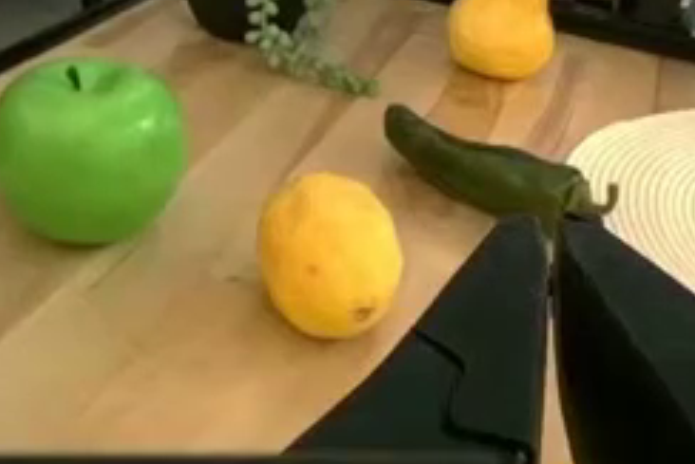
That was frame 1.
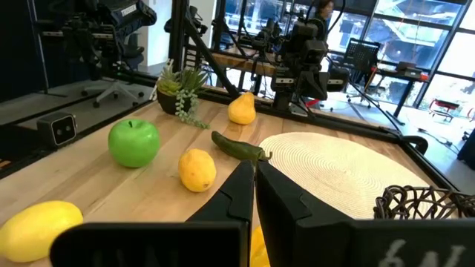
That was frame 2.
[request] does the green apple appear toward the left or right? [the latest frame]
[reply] left
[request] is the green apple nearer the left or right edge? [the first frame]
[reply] left
